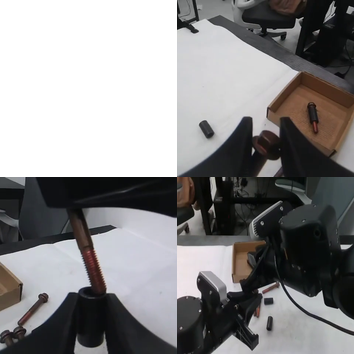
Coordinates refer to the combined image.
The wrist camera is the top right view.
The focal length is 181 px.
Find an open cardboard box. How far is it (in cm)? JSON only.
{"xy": [280, 96], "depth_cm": 41.2}
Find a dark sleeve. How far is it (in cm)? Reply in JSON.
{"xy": [312, 116], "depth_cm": 40.4}
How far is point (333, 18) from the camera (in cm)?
159.2
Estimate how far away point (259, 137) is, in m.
0.113
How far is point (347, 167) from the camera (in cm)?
34.8
